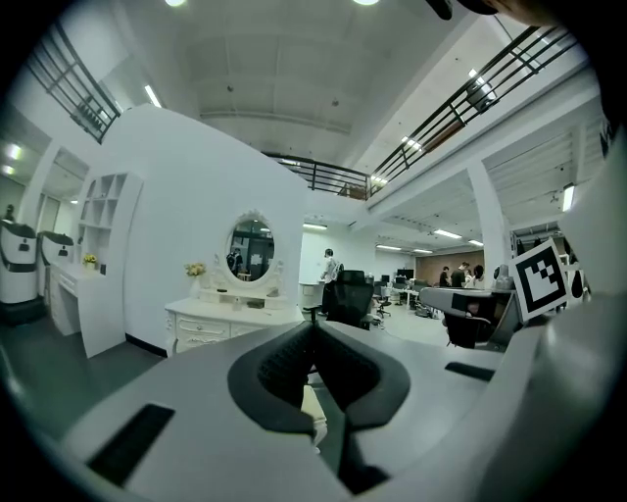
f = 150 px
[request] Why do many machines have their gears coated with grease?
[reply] Grease reduces friction and wear between the gear teeth as they mesh.
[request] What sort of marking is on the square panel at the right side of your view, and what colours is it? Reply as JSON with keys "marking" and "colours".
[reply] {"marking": "blocky square fiducial-style pattern", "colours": ["black", "white"]}
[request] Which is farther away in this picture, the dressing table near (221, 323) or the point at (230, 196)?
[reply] point at (230, 196)
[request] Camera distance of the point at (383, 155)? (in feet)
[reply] 14.8
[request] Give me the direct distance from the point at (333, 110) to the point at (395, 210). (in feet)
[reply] 13.0
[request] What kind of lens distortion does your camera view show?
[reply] Strong fisheye distortion
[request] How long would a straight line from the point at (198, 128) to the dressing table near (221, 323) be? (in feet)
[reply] 7.5
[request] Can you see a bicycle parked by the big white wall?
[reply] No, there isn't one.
